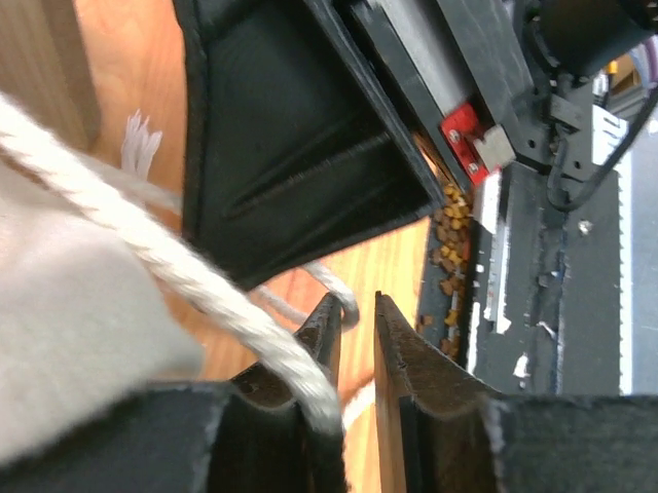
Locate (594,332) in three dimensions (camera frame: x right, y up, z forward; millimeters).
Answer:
(168, -54, 268)

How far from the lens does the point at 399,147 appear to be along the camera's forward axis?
9.5 centimetres

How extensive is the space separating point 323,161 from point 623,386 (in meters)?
0.27

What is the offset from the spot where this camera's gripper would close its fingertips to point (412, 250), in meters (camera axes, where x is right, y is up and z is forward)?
(0.036, 0.017, 0.088)

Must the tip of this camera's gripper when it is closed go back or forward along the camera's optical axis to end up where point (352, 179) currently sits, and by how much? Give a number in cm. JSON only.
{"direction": "back", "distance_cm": 3.9}

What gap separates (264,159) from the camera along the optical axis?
10.6cm

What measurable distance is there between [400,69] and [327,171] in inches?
1.24

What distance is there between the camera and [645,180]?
0.32 meters

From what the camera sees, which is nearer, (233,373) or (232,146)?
(232,146)

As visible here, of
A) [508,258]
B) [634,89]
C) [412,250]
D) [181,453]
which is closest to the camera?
[181,453]

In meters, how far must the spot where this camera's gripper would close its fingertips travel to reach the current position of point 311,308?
0.07

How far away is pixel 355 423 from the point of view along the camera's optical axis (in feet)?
0.68

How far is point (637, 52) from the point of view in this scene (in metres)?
0.35

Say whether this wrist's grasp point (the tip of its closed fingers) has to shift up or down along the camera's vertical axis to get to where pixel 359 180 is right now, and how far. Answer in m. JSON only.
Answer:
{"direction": "up", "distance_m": 0.035}

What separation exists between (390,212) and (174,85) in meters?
0.15

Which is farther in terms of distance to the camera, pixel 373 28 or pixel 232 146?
pixel 232 146

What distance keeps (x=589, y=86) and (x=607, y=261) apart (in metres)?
0.13

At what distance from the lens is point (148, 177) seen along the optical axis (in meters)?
0.20

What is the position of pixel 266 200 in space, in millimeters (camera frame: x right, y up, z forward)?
(-15, 11, 112)

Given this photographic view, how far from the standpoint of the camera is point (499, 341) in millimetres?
246

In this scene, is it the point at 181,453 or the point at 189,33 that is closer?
the point at 181,453

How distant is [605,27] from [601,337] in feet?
0.63

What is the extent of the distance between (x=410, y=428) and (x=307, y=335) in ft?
0.17

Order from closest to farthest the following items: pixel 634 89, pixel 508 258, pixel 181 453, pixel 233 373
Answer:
pixel 181 453 → pixel 233 373 → pixel 508 258 → pixel 634 89

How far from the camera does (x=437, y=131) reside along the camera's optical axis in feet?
0.30

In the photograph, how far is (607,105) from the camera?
329 mm

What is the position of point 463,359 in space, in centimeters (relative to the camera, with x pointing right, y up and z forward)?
(7.4, -6.3, 24.0)
